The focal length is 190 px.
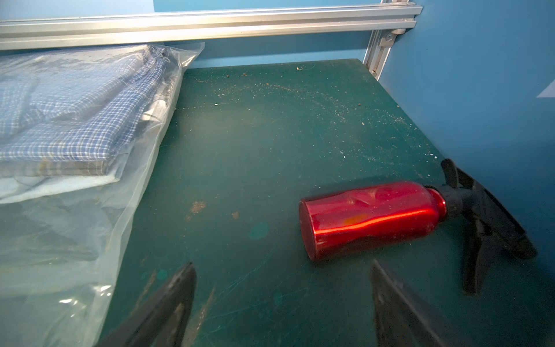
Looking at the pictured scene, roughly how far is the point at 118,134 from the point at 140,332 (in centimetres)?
20.1

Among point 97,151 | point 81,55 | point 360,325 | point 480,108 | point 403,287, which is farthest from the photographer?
point 81,55

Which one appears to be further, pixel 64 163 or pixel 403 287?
pixel 64 163

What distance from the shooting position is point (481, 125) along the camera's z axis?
24.5 cm

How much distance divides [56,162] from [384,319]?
11.18 inches

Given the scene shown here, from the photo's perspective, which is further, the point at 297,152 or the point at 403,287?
the point at 297,152

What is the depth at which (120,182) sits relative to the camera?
22.3cm

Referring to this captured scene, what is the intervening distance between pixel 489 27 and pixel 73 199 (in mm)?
500

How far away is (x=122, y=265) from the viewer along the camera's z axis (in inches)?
6.75

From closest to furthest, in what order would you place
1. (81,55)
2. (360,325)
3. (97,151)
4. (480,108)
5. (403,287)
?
(403,287)
(360,325)
(97,151)
(480,108)
(81,55)

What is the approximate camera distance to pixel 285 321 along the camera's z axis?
15.1 cm

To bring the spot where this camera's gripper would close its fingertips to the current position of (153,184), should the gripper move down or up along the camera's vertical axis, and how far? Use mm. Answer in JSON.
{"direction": "up", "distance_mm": 34}

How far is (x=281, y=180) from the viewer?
0.24m

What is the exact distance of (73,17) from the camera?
317 mm

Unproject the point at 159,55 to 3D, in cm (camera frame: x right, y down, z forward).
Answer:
(-19.1, -17.3, 31.9)

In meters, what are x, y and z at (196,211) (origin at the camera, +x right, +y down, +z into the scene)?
(-0.085, 0.042, 0.207)

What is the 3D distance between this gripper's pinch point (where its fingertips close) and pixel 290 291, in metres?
0.08

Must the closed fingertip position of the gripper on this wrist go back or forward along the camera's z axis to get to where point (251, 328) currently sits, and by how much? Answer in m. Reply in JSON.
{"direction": "forward", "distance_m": 0.052}

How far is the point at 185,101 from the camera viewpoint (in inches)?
13.12

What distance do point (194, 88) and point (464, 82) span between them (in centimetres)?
42.0

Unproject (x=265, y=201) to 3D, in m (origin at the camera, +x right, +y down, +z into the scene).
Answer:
(-0.012, 0.034, 0.217)

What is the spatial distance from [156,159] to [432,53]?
423mm

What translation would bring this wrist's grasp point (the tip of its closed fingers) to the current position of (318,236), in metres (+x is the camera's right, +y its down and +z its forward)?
(0.032, -0.002, 0.055)

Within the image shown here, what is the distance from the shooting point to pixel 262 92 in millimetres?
357

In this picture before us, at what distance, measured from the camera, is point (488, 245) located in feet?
0.56

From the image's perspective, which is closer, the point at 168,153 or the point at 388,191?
the point at 388,191

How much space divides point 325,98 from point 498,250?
278 mm
